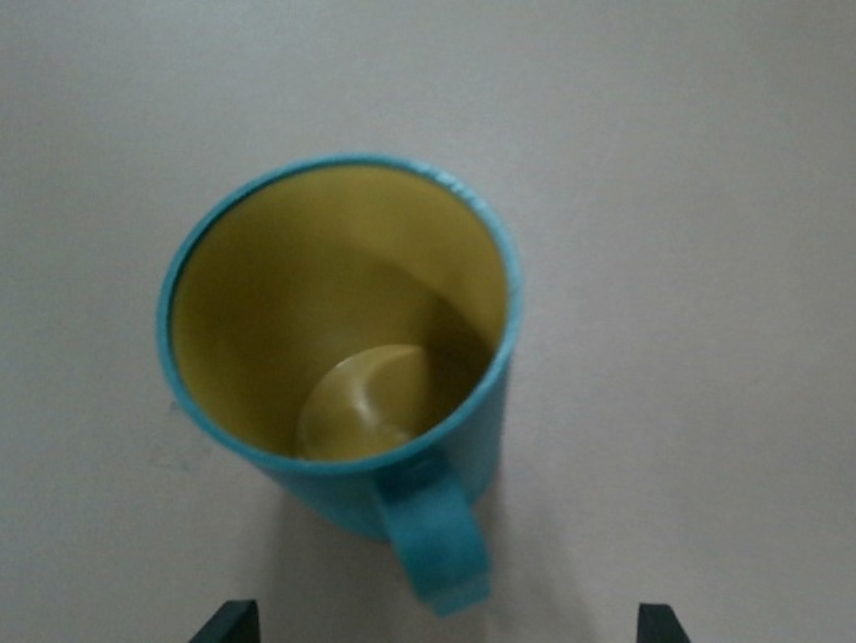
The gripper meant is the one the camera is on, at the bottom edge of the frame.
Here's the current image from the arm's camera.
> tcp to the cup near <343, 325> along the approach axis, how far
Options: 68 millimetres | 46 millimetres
68 millimetres
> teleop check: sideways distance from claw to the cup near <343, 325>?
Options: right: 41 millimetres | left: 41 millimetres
left: 41 millimetres
